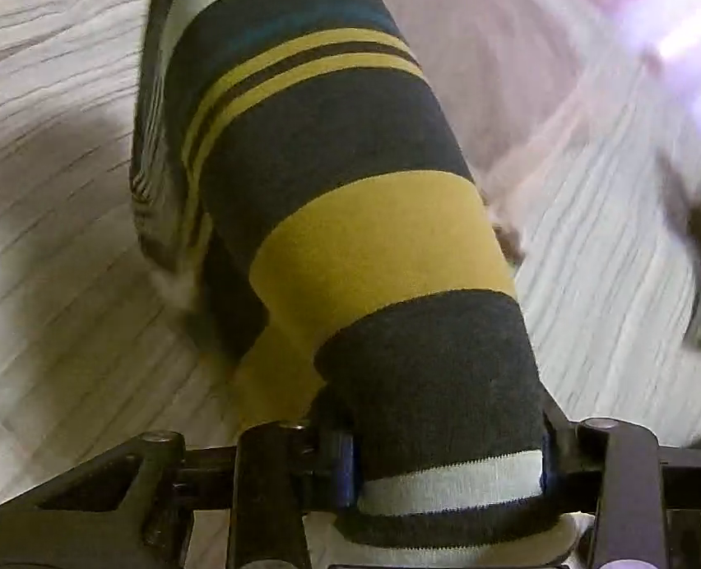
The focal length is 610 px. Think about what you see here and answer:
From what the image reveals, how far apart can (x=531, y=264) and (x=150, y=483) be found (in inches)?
24.74

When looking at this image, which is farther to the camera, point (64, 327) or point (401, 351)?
point (64, 327)

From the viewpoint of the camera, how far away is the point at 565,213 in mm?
732

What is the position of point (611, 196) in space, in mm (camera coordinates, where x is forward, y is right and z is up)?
(807, 369, 125)

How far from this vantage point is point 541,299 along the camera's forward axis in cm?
64.8

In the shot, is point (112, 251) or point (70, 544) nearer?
point (70, 544)

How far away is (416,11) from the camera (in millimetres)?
621

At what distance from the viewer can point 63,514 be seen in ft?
0.225

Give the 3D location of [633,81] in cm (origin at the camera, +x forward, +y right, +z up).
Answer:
(102.4, 53.0, 38.5)

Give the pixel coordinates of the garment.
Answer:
(318,110)

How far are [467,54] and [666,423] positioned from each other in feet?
1.663

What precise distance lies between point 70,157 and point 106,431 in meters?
0.204

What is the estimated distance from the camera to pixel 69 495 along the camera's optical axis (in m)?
0.077

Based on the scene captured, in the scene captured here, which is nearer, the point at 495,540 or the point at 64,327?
the point at 495,540

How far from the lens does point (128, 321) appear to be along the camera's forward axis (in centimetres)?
40.5

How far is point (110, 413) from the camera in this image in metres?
0.372

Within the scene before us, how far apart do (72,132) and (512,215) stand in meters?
0.436

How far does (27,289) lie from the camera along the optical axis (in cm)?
37.4
